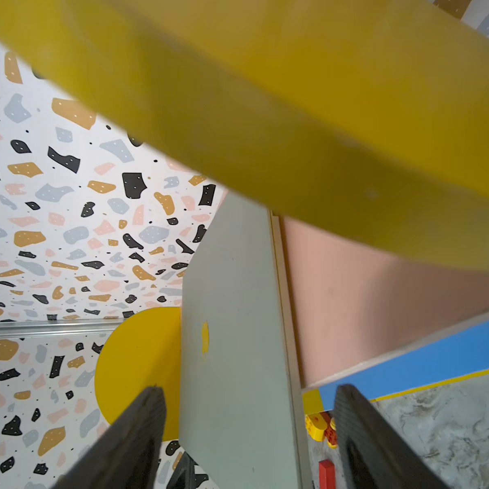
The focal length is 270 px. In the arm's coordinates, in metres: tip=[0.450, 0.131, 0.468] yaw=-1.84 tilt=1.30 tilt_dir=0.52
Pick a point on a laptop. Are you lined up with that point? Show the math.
Laptop: pixel (237, 338)
Going straight down, the gripper lands at: (328, 392)
Offset right in the image ≈ -0.107 m
Offset up in the image ≈ 0.015 m
Image right, in the arm's axes = (cos(yaw), sin(yaw)) = (cos(-1.84), sin(-1.84)) = (-0.266, -0.964)
Image up, in the arm's axes = (-sin(yaw), cos(yaw)) = (0.964, -0.266)
Move = offset right × image right + offset up × image up = -0.107 × (-0.266, -0.964) + 0.015 × (0.964, -0.266) = (0.043, 0.099) m
Goal = tip + move = (0.450, 0.131) + (0.043, 0.099) = (0.493, 0.230) m
Length of the move = √(0.043² + 0.099²) = 0.108 m
Lined up (within 0.02 m)? 0.108 ≥ 0.02, so no
